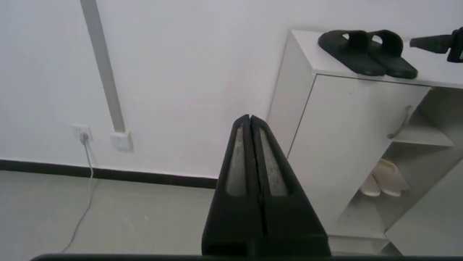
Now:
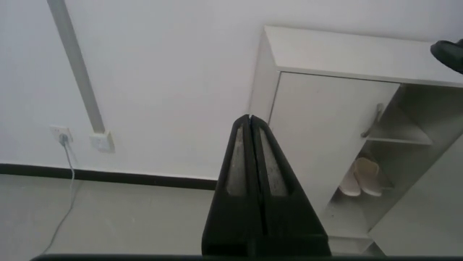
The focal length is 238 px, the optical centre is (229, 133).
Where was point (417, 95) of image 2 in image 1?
[437, 98]
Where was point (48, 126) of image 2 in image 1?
[70, 125]
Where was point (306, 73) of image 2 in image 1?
[341, 76]
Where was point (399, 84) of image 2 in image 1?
[430, 87]
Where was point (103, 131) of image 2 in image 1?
[123, 131]
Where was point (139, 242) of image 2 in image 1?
[158, 240]
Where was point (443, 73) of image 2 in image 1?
out of view
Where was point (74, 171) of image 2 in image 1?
[92, 170]
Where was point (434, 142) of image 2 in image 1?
[456, 144]
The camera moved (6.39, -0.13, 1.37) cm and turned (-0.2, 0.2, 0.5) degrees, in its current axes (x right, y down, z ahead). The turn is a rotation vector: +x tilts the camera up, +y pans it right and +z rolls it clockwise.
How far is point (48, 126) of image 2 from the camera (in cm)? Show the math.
In image 1: (70, 125)
Lens distortion: small
Without the rotation = (70, 125) rotated by (0.2, -0.2, -0.5) degrees = (69, 126)
Shift in x = 69 - 48 = 21 px
Pixels from centre = 69 - 229 = -160 px
Depth = (focal length * move right - pixels from centre * move ahead) / shift = (238 * 6.39 - (-160) * 1.37) / 21 = (1520.82 - (-219.2)) / 21 = 1740.02 / 21 = 82.9 cm
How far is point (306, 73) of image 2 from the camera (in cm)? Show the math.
In image 1: (341, 76)
Lens distortion: small
Without the rotation = (341, 76) rotated by (0.2, -0.2, -0.5) degrees = (340, 74)
Shift in x = 340 - 306 = 34 px
Pixels from centre = 340 - 229 = 111 px
Depth = (focal length * move right - pixels from centre * move ahead) / shift = (238 * 6.39 - 111 * 1.37) / 34 = (1520.82 - 152.07) / 34 = 1368.75 / 34 = 40.3 cm
